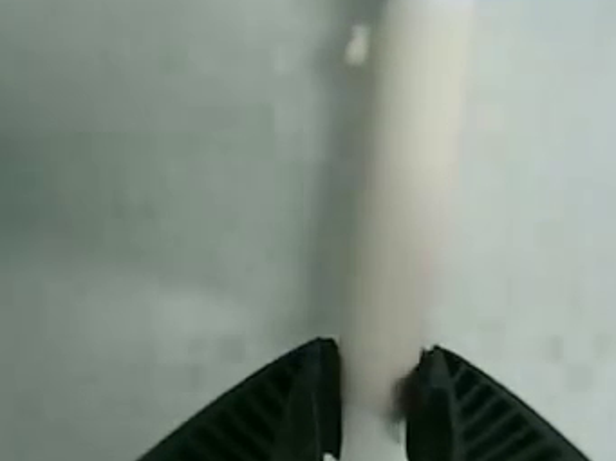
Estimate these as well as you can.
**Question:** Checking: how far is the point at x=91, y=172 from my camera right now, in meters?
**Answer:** Its depth is about 0.129 m.

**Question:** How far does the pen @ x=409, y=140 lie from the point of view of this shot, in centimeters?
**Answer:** About 11.8 cm.

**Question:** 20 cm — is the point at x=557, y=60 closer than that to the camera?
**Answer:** Yes

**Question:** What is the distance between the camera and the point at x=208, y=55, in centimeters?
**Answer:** About 11.8 cm.

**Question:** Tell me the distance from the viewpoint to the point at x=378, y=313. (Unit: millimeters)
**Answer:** 130 mm from the camera.

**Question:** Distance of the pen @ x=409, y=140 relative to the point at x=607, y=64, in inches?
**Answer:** Straight line: 1.2 in.

